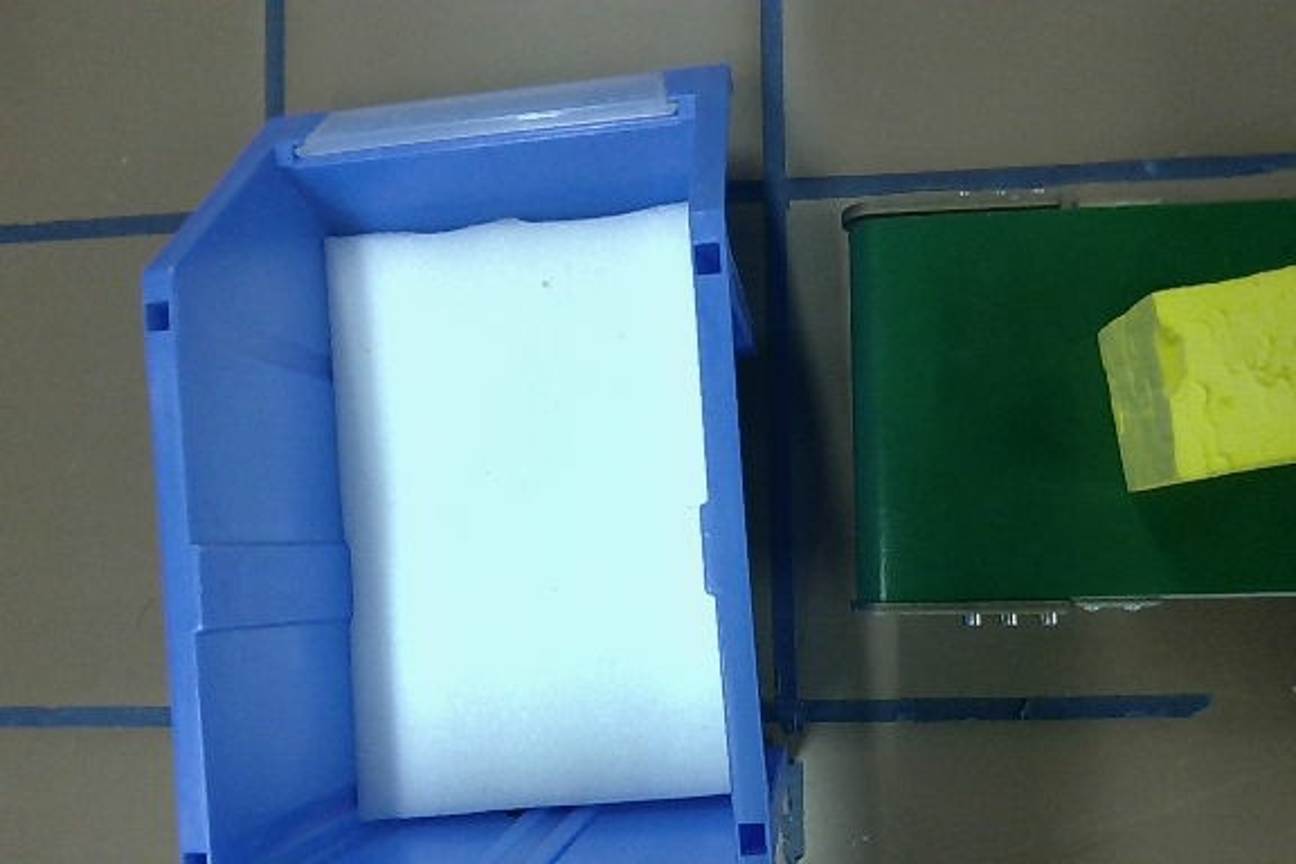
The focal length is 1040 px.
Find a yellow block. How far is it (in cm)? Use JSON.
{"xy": [1231, 376], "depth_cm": 33.0}
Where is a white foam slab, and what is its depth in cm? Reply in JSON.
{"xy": [536, 651], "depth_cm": 45.0}
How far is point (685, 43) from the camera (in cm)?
47.9
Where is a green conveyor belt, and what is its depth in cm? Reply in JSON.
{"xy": [993, 496], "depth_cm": 39.5}
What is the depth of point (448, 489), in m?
0.455
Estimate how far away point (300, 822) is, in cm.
41.2
